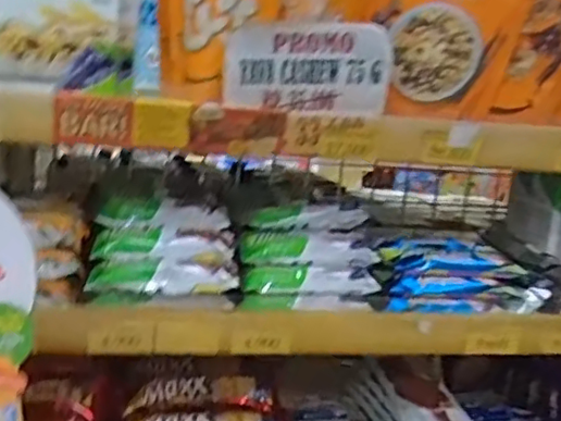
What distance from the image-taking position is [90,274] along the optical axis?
52.3 cm

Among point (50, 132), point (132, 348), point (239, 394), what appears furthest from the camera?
point (239, 394)

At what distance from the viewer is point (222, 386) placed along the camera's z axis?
66.6 cm

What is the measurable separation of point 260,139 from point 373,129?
0.093 metres

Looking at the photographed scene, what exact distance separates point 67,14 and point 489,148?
0.360m

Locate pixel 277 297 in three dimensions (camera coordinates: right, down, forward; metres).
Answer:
(-0.003, 0.074, 0.557)

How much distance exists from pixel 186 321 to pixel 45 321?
0.367ft

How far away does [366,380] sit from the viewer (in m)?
0.787

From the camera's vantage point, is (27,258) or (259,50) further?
(259,50)

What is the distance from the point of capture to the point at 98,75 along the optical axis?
0.478 metres

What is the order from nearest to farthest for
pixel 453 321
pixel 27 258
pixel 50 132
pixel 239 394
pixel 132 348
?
pixel 27 258 → pixel 50 132 → pixel 132 348 → pixel 453 321 → pixel 239 394

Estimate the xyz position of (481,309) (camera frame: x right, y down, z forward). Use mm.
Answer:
(182, 90, 609)

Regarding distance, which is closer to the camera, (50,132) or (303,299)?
(50,132)

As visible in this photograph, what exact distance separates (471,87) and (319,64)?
0.438ft

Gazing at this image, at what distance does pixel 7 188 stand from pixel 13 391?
0.468 metres

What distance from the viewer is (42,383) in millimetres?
629

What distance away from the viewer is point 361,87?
1.660 ft

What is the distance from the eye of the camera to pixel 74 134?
481mm

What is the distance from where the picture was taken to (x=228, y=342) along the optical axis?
540 mm

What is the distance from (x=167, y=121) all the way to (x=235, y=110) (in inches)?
2.09

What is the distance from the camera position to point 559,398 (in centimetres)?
85.7

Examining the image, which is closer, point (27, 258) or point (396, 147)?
point (27, 258)

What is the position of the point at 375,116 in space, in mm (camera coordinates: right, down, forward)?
(76, -76, 524)
